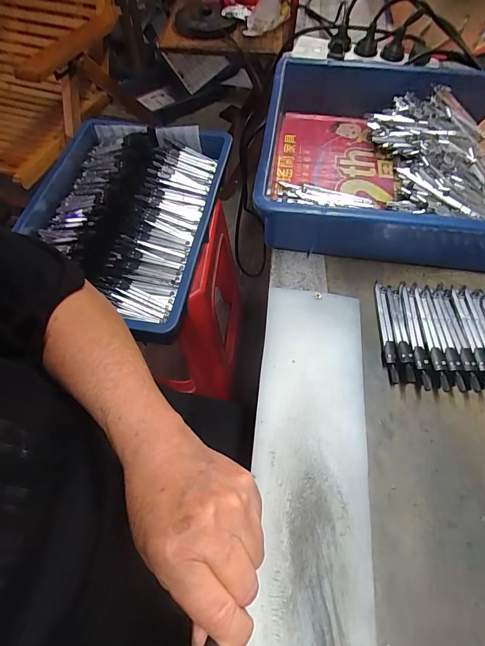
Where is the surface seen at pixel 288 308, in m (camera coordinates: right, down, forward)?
(0.046, -0.015, 0.368)

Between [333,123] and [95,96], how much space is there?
825mm

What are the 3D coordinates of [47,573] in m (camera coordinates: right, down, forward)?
(-0.126, 0.162, 0.237)

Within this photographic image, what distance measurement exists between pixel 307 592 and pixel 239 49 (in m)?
0.939

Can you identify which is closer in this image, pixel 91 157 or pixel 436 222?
pixel 436 222

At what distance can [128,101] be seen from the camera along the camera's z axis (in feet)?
3.862

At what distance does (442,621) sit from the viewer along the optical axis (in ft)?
0.841

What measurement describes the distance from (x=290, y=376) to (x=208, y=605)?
0.626ft

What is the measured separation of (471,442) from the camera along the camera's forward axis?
1.036ft

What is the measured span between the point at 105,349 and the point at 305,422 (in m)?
0.174

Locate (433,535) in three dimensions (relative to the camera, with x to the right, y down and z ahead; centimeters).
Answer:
(14.7, 16.4, 28.3)

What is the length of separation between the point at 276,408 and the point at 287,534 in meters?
0.095

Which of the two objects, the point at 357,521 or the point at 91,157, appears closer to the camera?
the point at 357,521

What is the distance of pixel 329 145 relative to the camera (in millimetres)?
488

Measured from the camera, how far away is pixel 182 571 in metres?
0.177

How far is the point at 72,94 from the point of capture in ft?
2.989

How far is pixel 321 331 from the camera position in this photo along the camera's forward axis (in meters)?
0.353

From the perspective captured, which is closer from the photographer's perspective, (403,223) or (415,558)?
(415,558)

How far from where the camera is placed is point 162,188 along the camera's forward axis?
61.5 cm

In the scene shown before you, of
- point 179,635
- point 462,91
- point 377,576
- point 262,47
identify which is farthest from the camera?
point 262,47

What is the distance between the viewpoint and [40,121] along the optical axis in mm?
1004

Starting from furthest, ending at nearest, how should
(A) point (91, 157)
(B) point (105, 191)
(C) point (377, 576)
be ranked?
(A) point (91, 157) → (B) point (105, 191) → (C) point (377, 576)

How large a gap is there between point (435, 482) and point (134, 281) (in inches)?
17.44
